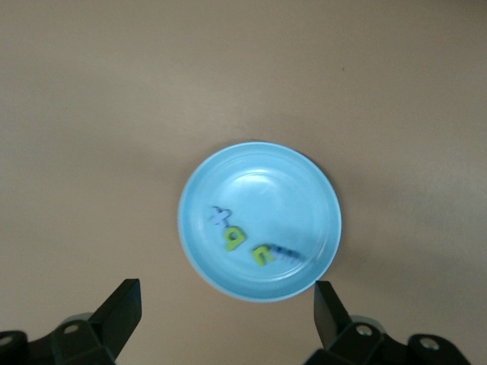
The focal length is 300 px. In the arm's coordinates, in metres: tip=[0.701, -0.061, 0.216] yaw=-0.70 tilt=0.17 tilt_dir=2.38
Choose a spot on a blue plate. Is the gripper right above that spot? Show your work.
Blue plate: pixel (259, 220)
Where the gripper would land: (266, 220)
Error right in the image: about -0.008 m
Error up in the image: about 0.001 m
Image right, in the arm's axes = (cos(yaw), sin(yaw)) = (cos(-0.70), sin(-0.70)) = (0.765, -0.644)
Image up, in the arm's axes = (-sin(yaw), cos(yaw)) = (0.644, 0.765)
Move = error right * image right + error up * image up = -0.008 * (0.765, -0.644) + 0.001 * (0.644, 0.765) = (-0.005, 0.006) m
Target = tip + move = (0.701, -0.061) + (-0.005, 0.006) = (0.696, -0.055) m
Length of the move = sqrt((-0.005)^2 + 0.006^2) = 0.008 m
Lined up (within 0.02 m)? 0.008 < 0.02, so yes
